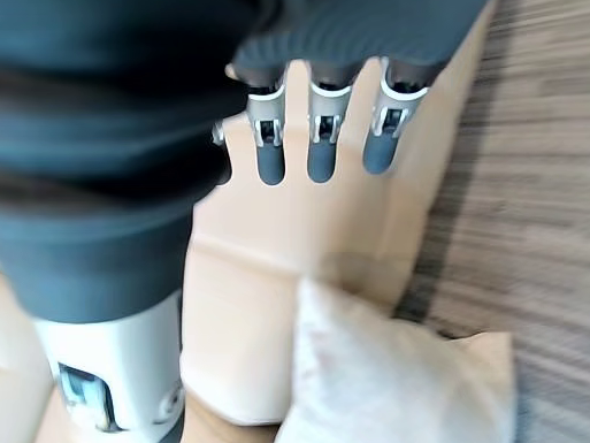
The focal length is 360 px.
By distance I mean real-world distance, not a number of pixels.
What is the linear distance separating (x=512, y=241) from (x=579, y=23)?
0.392 metres

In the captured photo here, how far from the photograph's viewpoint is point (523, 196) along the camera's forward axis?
2.129 feet

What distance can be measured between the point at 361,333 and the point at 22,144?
404mm

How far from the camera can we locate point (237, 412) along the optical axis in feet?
1.347

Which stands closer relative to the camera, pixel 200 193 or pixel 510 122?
pixel 200 193

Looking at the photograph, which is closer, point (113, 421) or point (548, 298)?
point (113, 421)

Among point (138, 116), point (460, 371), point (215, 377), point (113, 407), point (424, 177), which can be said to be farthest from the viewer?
point (424, 177)

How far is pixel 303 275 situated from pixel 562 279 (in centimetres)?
40.4

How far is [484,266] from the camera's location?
641 millimetres

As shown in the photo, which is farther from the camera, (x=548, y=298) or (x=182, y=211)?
(x=548, y=298)

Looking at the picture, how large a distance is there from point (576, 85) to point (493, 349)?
449 mm

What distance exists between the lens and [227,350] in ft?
1.397

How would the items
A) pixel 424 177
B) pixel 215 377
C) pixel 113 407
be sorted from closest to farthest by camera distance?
1. pixel 113 407
2. pixel 215 377
3. pixel 424 177

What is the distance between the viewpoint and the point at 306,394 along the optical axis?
1.210ft

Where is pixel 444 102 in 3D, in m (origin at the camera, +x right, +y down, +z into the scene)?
(0.257, -0.204, 0.690)

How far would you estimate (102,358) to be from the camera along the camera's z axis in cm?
6.3

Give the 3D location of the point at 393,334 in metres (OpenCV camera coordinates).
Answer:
(0.117, 0.135, 0.441)

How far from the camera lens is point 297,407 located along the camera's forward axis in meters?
0.371

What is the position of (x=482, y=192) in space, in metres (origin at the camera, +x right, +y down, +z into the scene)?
(0.324, -0.048, 0.687)

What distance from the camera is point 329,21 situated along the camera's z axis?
0.071 metres

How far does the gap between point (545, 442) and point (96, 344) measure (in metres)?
0.648

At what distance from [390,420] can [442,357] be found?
0.438 ft

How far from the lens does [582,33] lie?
2.252 feet
